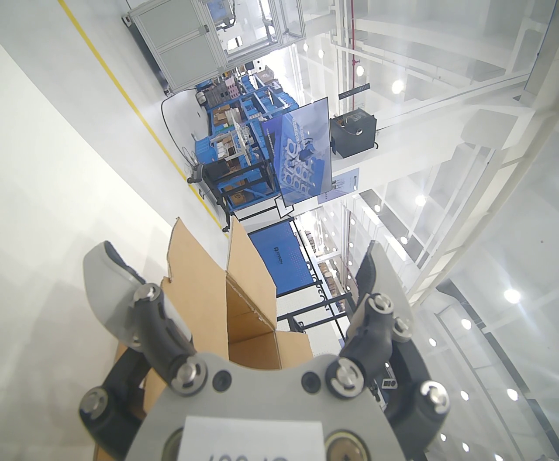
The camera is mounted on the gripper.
I need to know: is the surface at <349, 25> over 7.8 m from the camera?

No

Where along the depth axis is the surface at <178, 69>, counting from the camera? (Unit: metres) Just the number.

2.6

Does the surface at <476, 410> or the surface at <227, 55> sit farther from the camera?

surface at <476, 410>

Judging from the image, how far is the surface at <476, 410> from the surface at <326, 76>? (Unit: metres) Just the number.

8.5

